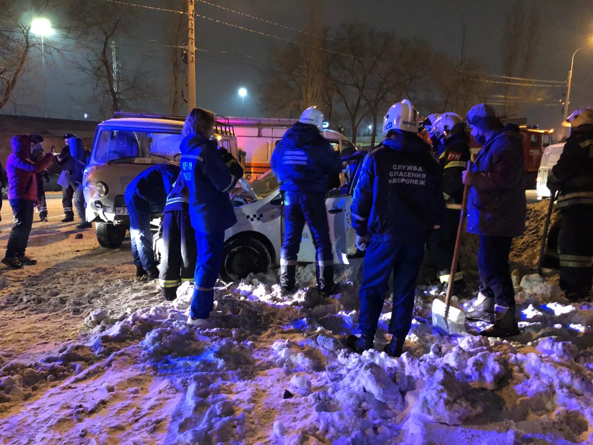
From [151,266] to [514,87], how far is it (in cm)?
3919

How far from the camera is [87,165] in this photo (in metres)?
7.43

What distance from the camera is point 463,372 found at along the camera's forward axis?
2727 millimetres

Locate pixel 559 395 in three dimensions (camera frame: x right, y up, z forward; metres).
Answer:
(1.62, -1.06, 2.46)

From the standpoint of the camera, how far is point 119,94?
28906 millimetres

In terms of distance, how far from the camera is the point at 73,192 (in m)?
10.7

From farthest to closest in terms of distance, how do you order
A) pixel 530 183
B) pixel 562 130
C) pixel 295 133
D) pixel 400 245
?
pixel 562 130 > pixel 530 183 > pixel 295 133 > pixel 400 245

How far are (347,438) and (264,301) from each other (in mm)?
2265

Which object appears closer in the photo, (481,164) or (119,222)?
(481,164)

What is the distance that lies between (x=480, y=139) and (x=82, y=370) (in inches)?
156

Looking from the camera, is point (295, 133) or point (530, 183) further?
point (530, 183)

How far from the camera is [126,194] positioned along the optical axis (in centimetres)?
499

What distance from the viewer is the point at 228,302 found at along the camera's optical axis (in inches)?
161

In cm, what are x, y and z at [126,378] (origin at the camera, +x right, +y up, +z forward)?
(-122, -111, 285)

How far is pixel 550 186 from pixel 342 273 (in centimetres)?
264

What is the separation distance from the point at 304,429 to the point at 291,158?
2922 mm

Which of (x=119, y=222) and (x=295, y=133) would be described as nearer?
(x=295, y=133)

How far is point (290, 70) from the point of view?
29.7m

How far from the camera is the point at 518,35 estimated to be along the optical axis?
117 feet

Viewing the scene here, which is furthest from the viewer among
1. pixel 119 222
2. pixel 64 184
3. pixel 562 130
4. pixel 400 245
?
pixel 562 130

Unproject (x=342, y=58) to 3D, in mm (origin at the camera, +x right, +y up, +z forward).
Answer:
(3671, 12928, 31562)

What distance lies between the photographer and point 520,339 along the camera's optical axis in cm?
343

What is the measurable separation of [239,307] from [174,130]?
449 centimetres
